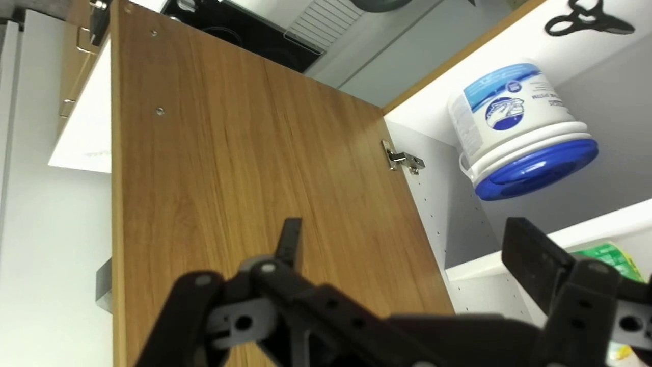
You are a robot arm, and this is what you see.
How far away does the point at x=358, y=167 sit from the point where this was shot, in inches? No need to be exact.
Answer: 22 inches
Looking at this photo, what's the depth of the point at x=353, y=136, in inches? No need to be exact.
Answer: 23 inches
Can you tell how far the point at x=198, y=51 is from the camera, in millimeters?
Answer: 427 millimeters
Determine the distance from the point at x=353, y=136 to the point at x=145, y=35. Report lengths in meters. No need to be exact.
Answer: 0.31 meters
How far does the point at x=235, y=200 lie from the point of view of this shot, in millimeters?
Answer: 364 millimeters
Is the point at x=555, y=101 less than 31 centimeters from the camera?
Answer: No
